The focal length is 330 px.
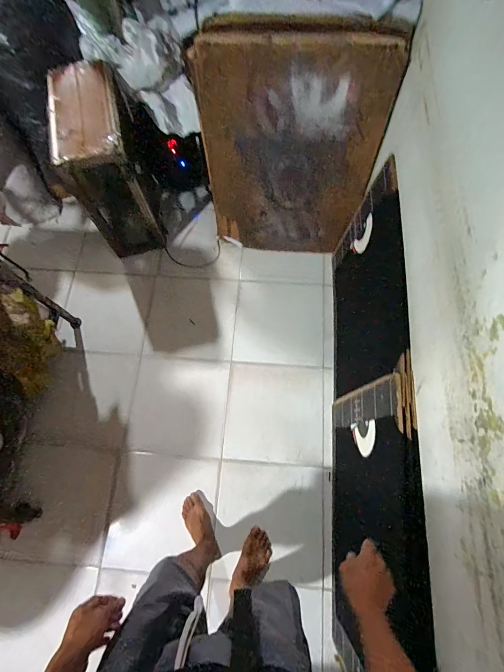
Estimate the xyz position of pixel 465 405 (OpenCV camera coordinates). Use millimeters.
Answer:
(387, 128, 597)

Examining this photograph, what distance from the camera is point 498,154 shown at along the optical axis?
56.3 cm

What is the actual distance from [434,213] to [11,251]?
1.797m

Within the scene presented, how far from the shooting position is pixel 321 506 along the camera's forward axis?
125.4cm

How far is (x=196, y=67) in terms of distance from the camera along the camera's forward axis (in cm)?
104.5

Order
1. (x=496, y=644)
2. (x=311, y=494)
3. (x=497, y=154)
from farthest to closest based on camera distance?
(x=311, y=494) > (x=497, y=154) > (x=496, y=644)

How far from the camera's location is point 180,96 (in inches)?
55.31

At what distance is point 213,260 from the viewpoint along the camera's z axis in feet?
5.255

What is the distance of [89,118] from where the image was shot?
1.180 meters

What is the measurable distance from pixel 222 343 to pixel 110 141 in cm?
86.4

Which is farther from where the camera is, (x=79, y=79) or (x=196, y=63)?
(x=79, y=79)

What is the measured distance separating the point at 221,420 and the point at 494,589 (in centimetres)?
100.9

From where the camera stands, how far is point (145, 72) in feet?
4.376

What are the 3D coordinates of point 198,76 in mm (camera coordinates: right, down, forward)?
(-175, -838, 1065)

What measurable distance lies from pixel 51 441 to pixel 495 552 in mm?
1446

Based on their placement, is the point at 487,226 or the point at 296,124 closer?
the point at 487,226

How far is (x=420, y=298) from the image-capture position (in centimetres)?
80.4

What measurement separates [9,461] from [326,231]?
1.598m

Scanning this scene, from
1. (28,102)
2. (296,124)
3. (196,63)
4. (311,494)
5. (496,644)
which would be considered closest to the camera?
(496,644)

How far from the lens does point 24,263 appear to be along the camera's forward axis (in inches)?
63.32

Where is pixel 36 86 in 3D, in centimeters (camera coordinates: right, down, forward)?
(-91.7, -105.8, 139.0)

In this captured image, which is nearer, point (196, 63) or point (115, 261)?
point (196, 63)

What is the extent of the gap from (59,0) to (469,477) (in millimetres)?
2055
